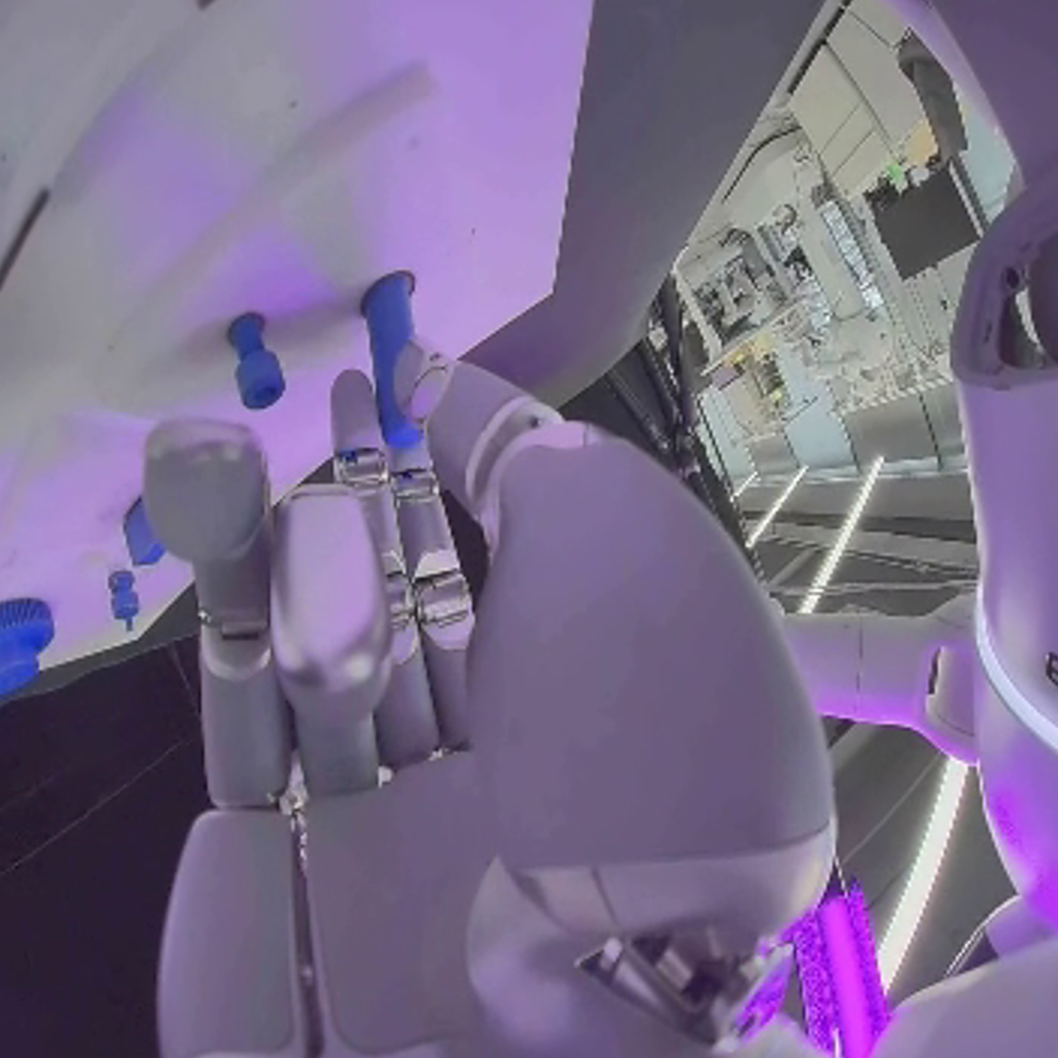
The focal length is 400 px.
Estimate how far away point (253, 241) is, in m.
0.08
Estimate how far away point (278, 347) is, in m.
0.12
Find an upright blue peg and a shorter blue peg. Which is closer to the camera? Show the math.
Upright blue peg: at (389, 347), depth ≈ 12.5 cm
Shorter blue peg: at (259, 362), depth ≈ 9.5 cm
Comparison: 9.5 < 12.5
Closer to the camera: shorter blue peg
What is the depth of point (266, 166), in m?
0.07
